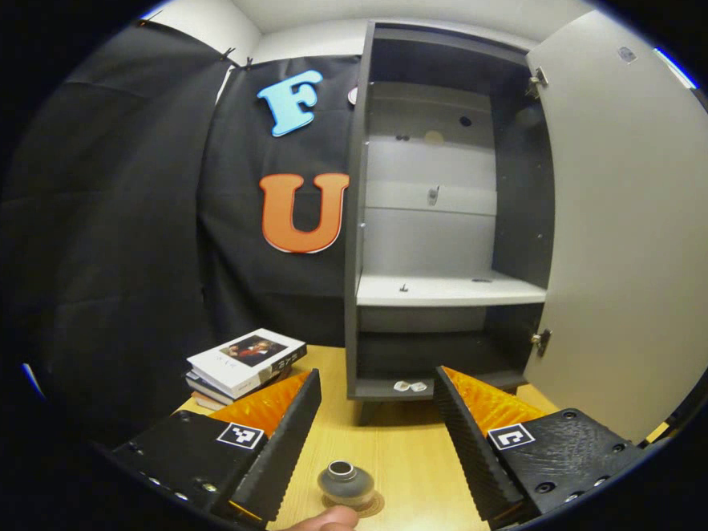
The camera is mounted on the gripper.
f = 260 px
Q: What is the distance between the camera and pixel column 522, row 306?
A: 16.7 in
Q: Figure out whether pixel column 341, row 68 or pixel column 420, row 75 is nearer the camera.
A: pixel column 420, row 75
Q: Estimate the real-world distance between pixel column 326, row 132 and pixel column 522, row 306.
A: 32.5 in
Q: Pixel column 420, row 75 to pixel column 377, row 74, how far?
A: 4.5 in
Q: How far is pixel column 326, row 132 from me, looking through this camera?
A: 30.4 in
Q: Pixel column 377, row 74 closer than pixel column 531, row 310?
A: no
